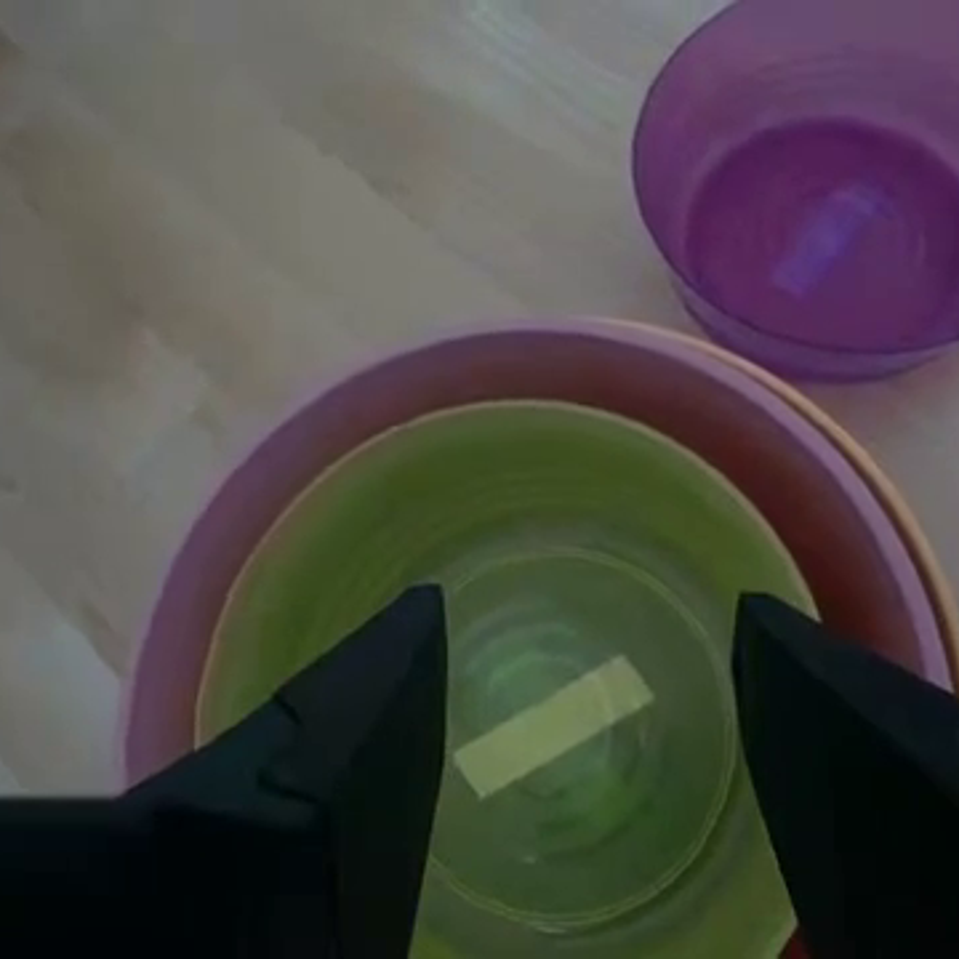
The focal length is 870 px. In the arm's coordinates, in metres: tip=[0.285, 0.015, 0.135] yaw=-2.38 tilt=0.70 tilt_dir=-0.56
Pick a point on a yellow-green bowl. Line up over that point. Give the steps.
Yellow-green bowl: pixel (520, 640)
Spot straight below the gripper: (623, 686)
Error right in the image ~ -0.022 m
Error up in the image ~ 0.010 m
Image right, in the arm's axes = (cos(yaw), sin(yaw)) = (cos(-2.38), sin(-2.38)) = (-0.724, -0.690)
Image up, in the arm's axes = (-sin(yaw), cos(yaw)) = (0.690, -0.724)
Move = error right * image right + error up * image up = -0.022 * (-0.724, -0.690) + 0.010 * (0.690, -0.724) = (0.023, 0.008) m
New position = tip + move = (0.285, 0.015) + (0.023, 0.008) = (0.308, 0.023) m
Length of the move = sqrt(0.023**2 + 0.008**2) = 0.024 m
Lined up before moving (within 0.02 m)? 0.024 >= 0.02, so no
